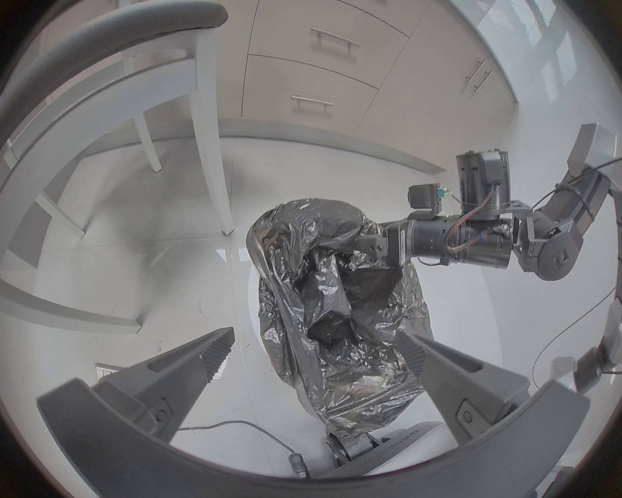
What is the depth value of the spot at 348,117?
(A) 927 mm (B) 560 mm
B
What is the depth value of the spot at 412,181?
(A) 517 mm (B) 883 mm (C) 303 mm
B
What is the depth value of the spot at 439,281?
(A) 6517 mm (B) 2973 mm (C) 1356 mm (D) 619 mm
D
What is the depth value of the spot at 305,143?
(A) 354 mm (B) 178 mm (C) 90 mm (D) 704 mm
D
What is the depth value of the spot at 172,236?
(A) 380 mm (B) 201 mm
A
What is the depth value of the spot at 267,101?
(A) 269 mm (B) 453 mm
B
